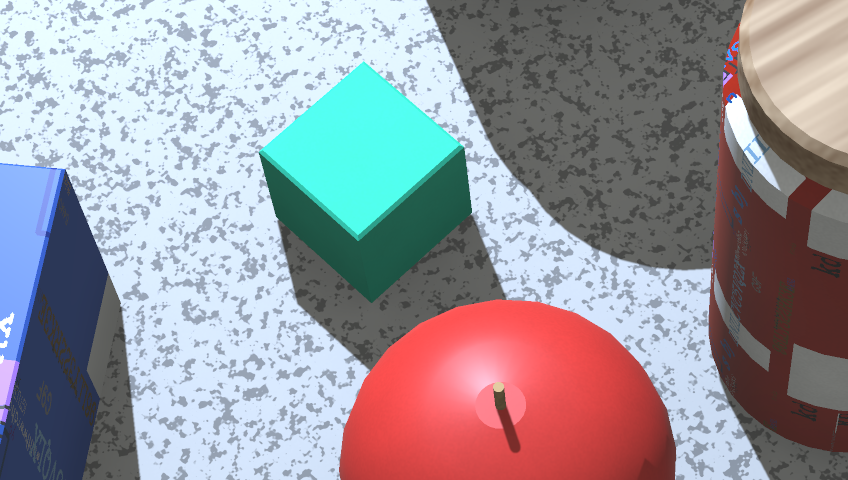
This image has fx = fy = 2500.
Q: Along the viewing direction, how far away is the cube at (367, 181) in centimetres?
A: About 64.1 cm
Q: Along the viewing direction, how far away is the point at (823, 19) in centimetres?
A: About 52.5 cm
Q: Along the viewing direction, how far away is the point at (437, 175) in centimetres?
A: About 64.4 cm
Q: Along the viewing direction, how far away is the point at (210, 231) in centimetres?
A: About 68.1 cm
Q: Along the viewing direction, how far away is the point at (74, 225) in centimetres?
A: About 61.9 cm
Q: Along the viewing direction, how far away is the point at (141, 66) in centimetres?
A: About 70.7 cm
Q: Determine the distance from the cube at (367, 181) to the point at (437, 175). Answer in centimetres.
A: About 1.8 cm
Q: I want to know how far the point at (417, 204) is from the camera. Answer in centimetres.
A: About 64.6 cm
